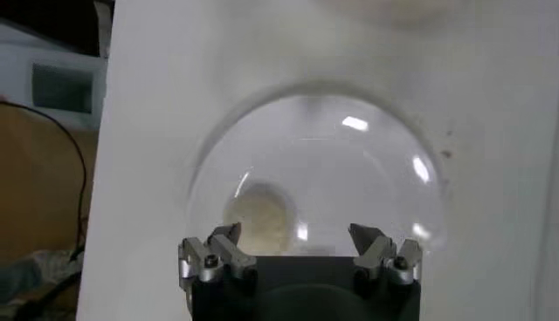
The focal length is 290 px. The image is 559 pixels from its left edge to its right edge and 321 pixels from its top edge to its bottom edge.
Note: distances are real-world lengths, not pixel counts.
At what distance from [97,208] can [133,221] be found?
0.152 feet

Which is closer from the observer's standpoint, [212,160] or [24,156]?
[212,160]

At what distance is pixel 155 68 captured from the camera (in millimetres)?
342

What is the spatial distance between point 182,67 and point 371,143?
0.246 m

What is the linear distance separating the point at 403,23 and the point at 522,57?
16.1cm

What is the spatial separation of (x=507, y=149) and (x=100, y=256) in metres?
0.531

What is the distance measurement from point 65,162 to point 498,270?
3.767 ft

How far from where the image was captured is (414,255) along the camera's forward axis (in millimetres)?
159

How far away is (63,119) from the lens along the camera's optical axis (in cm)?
83.4

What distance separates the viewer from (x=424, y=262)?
1.174 feet

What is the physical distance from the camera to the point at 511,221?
0.368 meters

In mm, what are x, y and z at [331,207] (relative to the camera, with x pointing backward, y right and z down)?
(-353, 60, 56)

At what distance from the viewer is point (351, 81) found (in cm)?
35.0

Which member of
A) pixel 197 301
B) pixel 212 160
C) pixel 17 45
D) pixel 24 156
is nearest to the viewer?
pixel 197 301

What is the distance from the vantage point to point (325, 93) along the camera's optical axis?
345 mm

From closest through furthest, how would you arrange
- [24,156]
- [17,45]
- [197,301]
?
[197,301] → [17,45] → [24,156]

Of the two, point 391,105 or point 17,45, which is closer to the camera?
point 391,105

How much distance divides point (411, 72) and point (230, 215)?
0.285 m

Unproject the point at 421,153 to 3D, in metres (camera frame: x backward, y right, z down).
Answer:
(-0.345, 0.168, -0.009)

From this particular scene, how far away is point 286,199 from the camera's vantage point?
350 millimetres

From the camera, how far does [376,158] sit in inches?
13.76

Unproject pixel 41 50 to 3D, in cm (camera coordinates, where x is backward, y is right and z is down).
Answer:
(-80.0, -68.0, -31.5)
